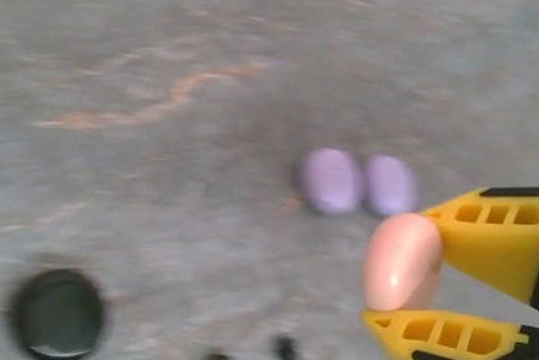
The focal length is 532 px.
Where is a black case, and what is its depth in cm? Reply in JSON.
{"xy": [58, 316], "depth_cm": 26.2}
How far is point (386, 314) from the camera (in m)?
0.220
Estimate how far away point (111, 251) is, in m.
0.304
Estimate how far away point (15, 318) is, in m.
0.255
